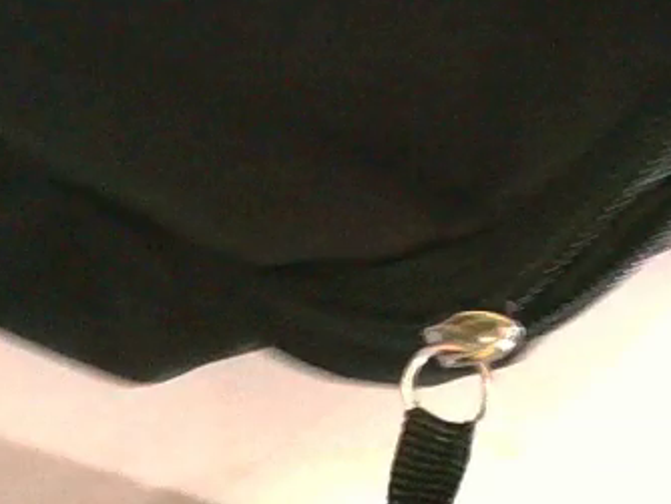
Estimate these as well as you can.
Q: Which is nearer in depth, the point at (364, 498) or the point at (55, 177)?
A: the point at (55, 177)
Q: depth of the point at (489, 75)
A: 17.3cm
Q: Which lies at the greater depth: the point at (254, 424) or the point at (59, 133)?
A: the point at (254, 424)
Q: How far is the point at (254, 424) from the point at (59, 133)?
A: 8.3cm
